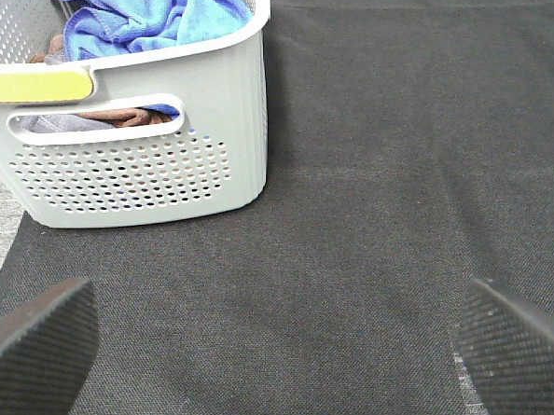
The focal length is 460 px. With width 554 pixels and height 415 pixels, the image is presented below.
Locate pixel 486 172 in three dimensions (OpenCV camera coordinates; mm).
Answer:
(214, -36, 471)

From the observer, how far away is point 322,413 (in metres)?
0.337

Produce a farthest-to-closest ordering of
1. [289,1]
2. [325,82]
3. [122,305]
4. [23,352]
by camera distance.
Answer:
[289,1] > [325,82] > [122,305] > [23,352]

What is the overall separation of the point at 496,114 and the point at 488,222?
161 millimetres

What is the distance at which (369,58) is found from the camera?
604mm

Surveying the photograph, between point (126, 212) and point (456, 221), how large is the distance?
12.03 inches

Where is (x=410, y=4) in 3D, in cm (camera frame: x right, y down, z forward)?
(20.1, -30.6, 68.5)

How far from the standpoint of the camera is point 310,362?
1.180ft

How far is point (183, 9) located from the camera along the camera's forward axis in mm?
536

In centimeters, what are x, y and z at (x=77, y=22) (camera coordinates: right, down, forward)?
(-22.5, -20.9, 52.1)

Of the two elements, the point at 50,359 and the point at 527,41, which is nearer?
the point at 50,359

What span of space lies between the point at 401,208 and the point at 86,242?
0.991 feet

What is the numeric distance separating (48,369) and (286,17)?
0.659 meters

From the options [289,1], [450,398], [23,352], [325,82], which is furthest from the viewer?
[289,1]

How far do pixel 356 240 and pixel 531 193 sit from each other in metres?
0.181

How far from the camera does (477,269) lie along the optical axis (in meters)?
0.402

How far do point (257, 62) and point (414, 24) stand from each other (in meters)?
0.404

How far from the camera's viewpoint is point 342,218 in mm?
443

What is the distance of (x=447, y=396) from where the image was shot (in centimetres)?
34.0

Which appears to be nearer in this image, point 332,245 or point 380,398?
point 380,398

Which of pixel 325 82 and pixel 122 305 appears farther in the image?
pixel 325 82

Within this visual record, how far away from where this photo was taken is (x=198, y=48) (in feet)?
0.961

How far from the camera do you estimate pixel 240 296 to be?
39.7 cm
